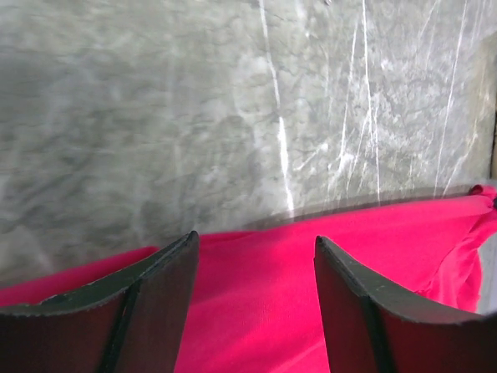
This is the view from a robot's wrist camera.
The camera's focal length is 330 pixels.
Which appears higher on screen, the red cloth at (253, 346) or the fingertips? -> the fingertips
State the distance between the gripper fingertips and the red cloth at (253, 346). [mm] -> 76 millimeters
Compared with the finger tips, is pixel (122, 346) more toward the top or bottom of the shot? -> bottom
